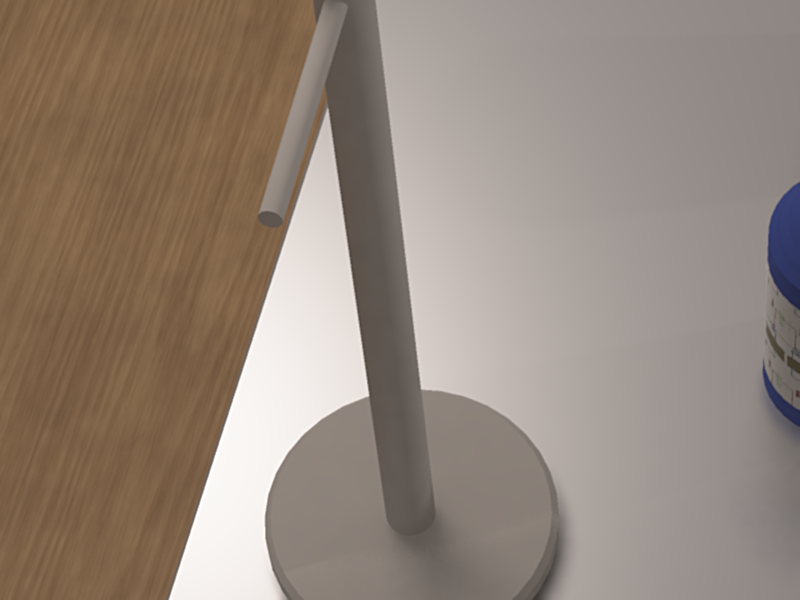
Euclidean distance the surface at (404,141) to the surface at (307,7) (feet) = 3
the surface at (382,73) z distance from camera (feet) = 4
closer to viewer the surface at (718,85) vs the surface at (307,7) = surface at (718,85)
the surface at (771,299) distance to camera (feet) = 5
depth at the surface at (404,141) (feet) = 6
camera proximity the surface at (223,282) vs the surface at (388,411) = surface at (388,411)
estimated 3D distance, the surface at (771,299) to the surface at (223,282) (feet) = 3
